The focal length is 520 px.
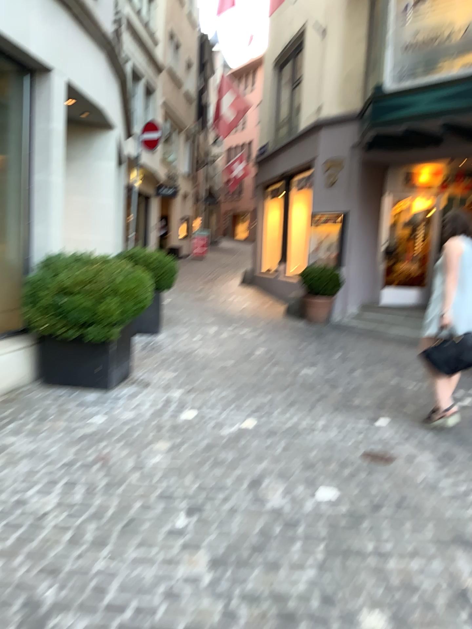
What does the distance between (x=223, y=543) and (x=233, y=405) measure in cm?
196

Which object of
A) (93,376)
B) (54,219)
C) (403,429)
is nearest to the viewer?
(403,429)

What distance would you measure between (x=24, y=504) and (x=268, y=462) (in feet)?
4.73

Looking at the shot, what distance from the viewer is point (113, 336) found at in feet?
14.1

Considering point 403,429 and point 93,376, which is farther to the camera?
point 93,376

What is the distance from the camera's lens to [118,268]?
4516mm

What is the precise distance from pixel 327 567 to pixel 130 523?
92 cm

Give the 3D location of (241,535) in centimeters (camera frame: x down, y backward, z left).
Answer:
(107, -245, -3)

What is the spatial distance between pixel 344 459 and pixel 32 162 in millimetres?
3411

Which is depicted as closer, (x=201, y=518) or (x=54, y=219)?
(x=201, y=518)

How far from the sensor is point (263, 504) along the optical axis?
2.77 meters

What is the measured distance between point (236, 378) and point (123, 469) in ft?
6.66

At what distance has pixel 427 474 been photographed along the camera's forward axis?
123 inches

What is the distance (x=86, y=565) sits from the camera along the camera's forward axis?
211 centimetres

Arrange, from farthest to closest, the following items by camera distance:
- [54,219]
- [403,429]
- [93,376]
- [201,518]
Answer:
1. [54,219]
2. [93,376]
3. [403,429]
4. [201,518]

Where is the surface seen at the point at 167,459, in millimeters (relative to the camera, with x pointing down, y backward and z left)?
(926, -3180, 414)

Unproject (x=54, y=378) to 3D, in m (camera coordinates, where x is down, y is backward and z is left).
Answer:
(0.59, -4.37, 1.52)

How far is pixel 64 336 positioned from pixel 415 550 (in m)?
3.00

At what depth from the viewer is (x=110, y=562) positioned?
2.14 m

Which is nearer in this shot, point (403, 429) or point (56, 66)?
point (403, 429)

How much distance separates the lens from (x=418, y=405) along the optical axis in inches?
160

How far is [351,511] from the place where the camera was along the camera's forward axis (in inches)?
109

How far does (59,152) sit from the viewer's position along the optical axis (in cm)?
471
